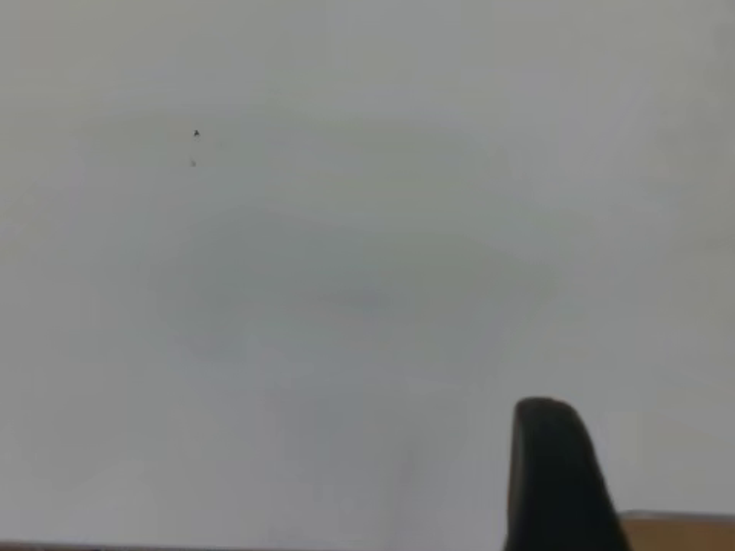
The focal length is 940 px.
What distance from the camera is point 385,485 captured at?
1.539ft

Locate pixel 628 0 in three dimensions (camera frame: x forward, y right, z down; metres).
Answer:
(0.594, 0.166, -0.175)

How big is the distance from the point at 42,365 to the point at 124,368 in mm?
43

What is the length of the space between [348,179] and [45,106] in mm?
188

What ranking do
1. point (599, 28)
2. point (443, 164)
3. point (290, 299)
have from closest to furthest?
point (290, 299)
point (443, 164)
point (599, 28)

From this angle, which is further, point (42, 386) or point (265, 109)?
point (265, 109)

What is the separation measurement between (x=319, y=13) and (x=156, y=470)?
29.9 centimetres

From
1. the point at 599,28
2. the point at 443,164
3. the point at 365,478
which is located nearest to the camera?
the point at 365,478

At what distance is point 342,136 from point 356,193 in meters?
0.040

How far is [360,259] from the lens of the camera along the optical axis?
52.0cm

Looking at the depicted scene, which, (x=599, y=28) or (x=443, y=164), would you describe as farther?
(x=599, y=28)

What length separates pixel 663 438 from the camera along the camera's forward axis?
0.478 metres

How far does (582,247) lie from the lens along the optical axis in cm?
52.3

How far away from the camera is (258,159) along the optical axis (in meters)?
0.547

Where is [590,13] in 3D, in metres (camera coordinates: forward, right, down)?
(0.590, 0.141, -0.166)

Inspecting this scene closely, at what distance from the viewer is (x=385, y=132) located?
21.82 inches

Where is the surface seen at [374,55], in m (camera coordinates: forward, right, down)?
(0.577, 0.004, -0.136)

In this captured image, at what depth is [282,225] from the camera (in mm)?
529

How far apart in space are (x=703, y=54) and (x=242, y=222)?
0.301 metres

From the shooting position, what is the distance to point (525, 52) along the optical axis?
1.895 ft

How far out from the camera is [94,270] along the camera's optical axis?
51.8 centimetres

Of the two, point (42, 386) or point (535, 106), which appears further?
point (535, 106)

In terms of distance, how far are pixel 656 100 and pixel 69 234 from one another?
0.351 m
